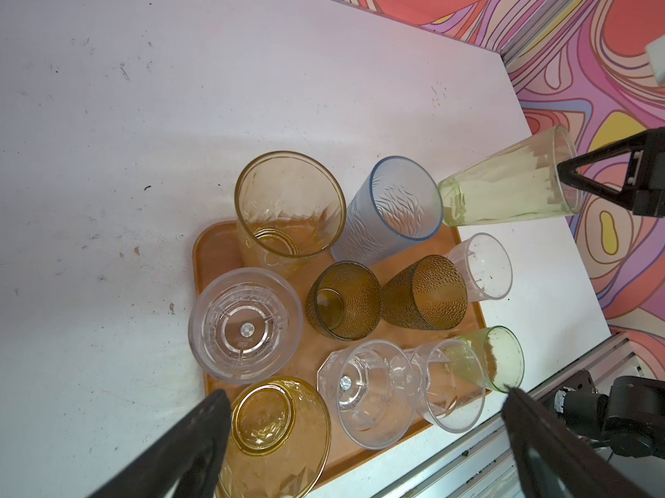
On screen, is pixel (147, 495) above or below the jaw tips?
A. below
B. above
A. below
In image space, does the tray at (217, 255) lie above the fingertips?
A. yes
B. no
A. yes
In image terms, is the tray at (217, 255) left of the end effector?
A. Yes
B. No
A. Yes
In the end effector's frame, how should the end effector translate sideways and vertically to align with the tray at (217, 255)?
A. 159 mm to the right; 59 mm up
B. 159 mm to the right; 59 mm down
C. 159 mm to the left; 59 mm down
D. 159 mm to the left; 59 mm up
C. 159 mm to the left; 59 mm down
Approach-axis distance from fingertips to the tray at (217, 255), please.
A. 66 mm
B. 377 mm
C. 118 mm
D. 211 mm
D. 211 mm
